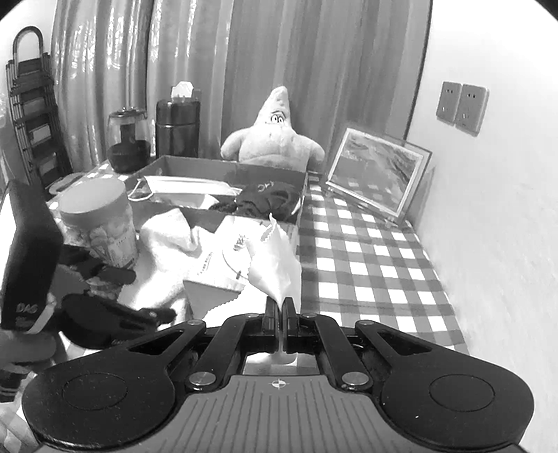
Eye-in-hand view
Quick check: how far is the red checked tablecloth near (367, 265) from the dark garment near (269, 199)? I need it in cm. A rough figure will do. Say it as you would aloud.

nineteen centimetres

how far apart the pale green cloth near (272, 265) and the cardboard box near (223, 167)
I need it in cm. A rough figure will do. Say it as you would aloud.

forty-five centimetres

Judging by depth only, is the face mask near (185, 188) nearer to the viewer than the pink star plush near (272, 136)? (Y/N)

Y

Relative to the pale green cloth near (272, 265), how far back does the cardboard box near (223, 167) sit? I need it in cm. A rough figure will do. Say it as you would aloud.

forty centimetres

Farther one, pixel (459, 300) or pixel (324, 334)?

pixel (459, 300)

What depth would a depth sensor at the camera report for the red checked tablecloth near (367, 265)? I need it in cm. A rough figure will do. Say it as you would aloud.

forty centimetres

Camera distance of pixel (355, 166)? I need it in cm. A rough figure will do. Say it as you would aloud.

fifty-five centimetres

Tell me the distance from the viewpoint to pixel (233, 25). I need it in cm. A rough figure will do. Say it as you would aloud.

forty-eight centimetres

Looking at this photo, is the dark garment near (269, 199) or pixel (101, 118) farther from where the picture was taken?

pixel (101, 118)

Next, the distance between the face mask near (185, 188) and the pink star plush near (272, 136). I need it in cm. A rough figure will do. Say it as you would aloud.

twenty-two centimetres

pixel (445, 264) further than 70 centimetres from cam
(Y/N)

N

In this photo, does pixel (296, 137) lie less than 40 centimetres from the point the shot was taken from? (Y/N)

N

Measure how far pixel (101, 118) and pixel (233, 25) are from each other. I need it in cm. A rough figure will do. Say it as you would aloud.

one hundred fifty-six centimetres

